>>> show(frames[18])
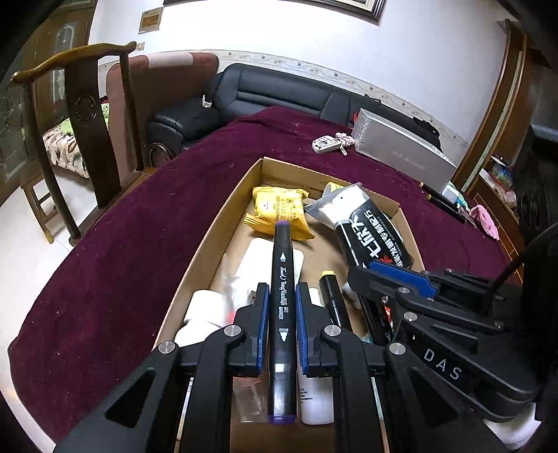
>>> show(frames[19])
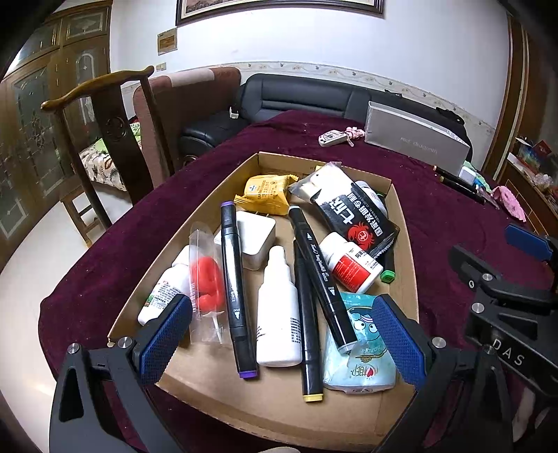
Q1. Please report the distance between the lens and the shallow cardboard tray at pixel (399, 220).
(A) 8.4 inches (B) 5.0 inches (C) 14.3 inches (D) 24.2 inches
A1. (A) 8.4 inches

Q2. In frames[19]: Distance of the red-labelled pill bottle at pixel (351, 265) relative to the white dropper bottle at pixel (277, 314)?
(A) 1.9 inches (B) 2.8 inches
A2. (B) 2.8 inches

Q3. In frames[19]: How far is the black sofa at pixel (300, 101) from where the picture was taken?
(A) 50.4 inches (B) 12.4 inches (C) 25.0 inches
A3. (A) 50.4 inches

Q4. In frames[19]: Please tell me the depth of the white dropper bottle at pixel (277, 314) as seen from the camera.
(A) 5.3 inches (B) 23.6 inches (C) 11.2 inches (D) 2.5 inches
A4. (A) 5.3 inches

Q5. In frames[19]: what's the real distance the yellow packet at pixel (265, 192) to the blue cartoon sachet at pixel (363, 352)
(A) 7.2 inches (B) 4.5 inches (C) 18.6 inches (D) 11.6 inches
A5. (A) 7.2 inches

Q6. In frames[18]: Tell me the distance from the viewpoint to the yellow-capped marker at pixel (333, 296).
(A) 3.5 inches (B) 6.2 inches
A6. (B) 6.2 inches

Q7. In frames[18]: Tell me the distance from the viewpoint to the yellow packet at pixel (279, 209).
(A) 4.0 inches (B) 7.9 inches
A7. (B) 7.9 inches

